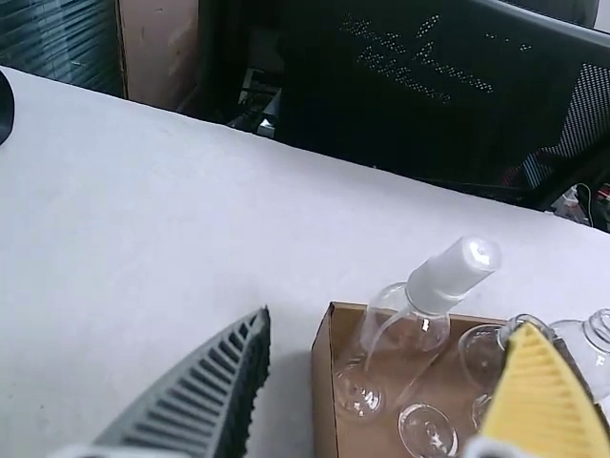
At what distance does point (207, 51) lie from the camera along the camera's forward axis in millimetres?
1601

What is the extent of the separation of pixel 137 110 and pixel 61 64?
63.4 centimetres

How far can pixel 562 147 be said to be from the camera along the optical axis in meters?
0.60

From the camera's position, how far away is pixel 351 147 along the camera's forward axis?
673mm

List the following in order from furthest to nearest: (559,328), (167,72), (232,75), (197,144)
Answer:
(232,75), (167,72), (197,144), (559,328)

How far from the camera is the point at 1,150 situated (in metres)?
0.38

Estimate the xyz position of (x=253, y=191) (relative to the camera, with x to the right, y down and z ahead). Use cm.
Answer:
(-5.1, -3.8, 41.9)

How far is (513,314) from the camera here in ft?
1.21

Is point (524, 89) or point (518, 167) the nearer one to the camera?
point (524, 89)

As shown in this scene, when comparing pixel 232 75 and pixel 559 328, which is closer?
pixel 559 328

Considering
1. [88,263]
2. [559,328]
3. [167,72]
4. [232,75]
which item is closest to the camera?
[559,328]

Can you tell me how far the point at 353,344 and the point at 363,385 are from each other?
33 mm

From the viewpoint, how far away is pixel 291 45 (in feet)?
1.93

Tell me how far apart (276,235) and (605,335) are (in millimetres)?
246

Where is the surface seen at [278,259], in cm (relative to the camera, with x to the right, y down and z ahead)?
(-2.2, 2.4, 36.0)

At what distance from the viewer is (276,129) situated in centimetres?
71.5

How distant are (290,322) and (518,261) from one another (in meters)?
0.25

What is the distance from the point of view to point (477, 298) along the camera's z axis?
1.234 ft

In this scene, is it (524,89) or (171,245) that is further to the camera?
(524,89)

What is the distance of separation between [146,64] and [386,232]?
1076 millimetres

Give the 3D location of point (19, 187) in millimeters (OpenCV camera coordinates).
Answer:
(-236, -36, 357)

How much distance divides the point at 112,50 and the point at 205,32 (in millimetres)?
539

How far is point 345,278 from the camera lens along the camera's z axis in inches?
14.26
